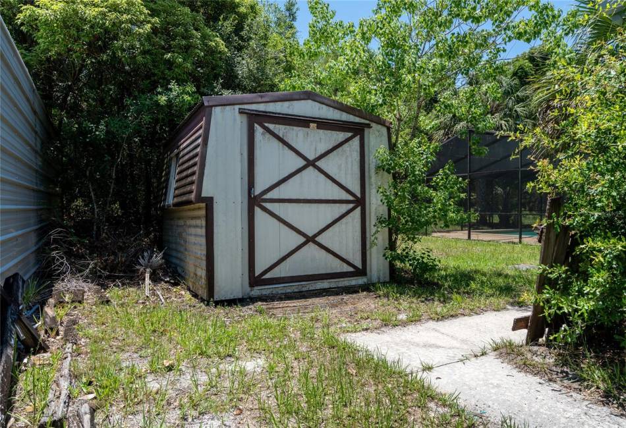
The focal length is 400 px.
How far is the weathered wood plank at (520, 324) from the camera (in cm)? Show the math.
Edges: (512, 322), (529, 322)
Real size ≈ 14.7 cm
Apparent size = 529 - 512 = 17 px
Distance = focal length × real size / apparent size = 400 × 14.7 / 17 = 345.9 cm
